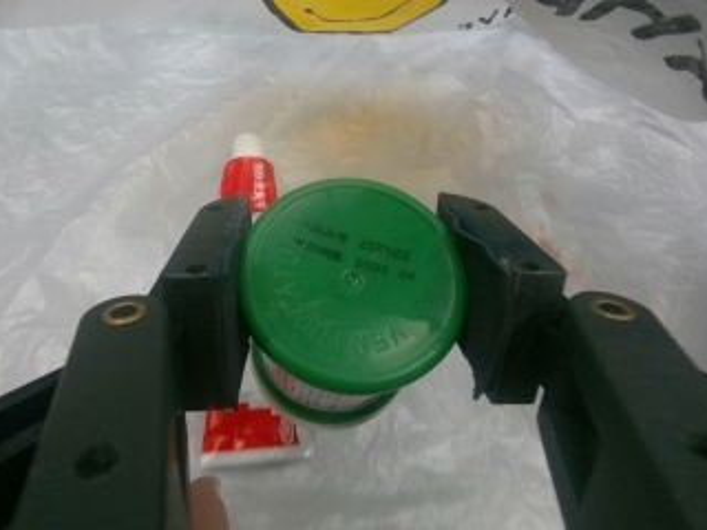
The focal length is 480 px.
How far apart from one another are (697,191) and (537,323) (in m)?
0.237

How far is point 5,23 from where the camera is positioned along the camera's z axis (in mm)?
227

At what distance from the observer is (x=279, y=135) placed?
0.224 metres

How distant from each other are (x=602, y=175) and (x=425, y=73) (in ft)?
0.353

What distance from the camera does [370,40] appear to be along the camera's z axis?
0.283 meters

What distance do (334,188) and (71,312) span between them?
12.4 centimetres

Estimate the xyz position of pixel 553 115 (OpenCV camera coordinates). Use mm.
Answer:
(108, -81, 269)

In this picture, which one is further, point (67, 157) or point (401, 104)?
point (401, 104)

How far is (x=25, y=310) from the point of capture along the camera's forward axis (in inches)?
6.06

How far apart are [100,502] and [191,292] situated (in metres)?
0.031

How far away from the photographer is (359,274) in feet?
0.244

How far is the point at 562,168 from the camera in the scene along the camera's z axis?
9.71 inches

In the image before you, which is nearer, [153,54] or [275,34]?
[153,54]

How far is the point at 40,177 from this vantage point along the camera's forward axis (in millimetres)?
185

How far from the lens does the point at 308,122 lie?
0.233 metres

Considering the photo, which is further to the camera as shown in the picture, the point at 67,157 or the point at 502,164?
the point at 502,164

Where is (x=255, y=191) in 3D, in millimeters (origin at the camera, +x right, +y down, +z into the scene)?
(-39, -29, 187)

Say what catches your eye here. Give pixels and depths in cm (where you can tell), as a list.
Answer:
- small jar (352, 290): 7.3 cm
- red-and-white tube (248, 184)
- crumpled plastic bag (16, 199): 17.7 cm
